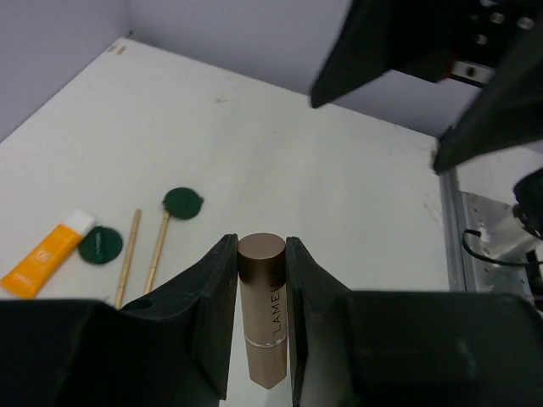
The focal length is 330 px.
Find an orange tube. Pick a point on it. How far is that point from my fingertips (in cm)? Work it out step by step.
Where the fingertips would meet: at (260, 244), depth ≈ 14.9 cm
Orange tube: at (25, 280), depth ≈ 37.4 cm
Forward = object depth − fingertip depth = 37.4 − 14.9 = 22.5 cm
Right of the fingertips ≈ -27.7 cm
Down from the fingertips ≈ 6.6 cm
Straight-line distance = √(forward² + right² + down²) = √(22.5² + (-27.7)² + 6.6²) = 36.3 cm
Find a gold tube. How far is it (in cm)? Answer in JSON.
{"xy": [260, 250], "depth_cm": 13.4}
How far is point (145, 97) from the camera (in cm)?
60.4
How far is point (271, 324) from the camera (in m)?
0.147
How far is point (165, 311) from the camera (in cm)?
6.8
